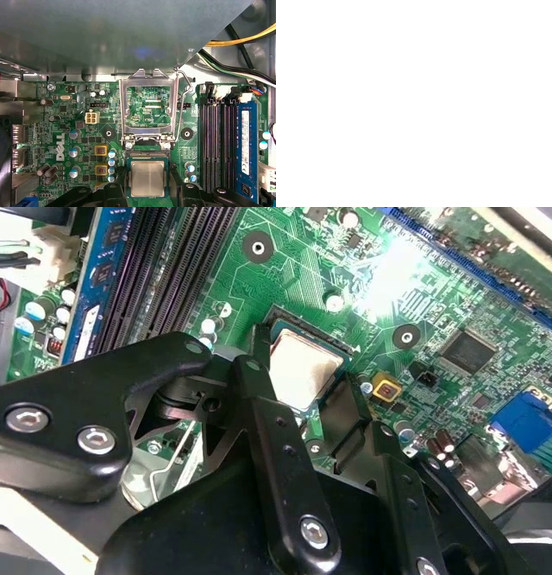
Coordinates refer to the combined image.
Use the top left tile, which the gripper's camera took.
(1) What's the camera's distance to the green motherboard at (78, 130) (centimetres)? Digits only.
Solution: 16.2
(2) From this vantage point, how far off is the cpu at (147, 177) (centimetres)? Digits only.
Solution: 15.1
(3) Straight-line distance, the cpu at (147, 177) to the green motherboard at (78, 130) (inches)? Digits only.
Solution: 3.1
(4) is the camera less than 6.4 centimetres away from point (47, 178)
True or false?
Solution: False
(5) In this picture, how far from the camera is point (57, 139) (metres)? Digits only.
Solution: 0.163
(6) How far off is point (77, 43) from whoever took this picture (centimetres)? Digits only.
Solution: 9.0
